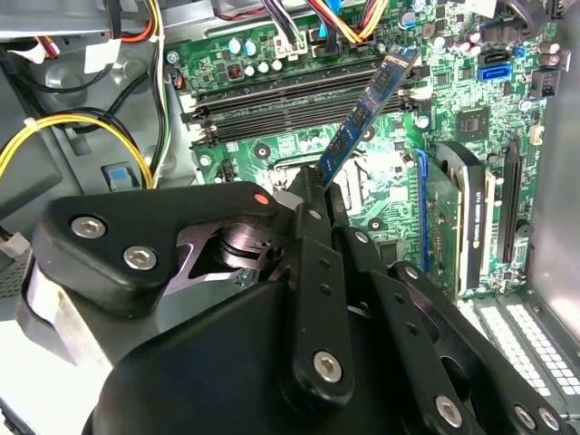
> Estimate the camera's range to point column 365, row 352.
8.4 centimetres
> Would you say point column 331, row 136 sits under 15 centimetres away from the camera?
No
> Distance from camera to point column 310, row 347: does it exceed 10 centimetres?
No
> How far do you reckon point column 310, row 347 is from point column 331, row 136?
20.4 centimetres
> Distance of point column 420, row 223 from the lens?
28.3 centimetres
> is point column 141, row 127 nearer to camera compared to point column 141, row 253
No
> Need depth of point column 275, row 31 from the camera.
22.3 centimetres
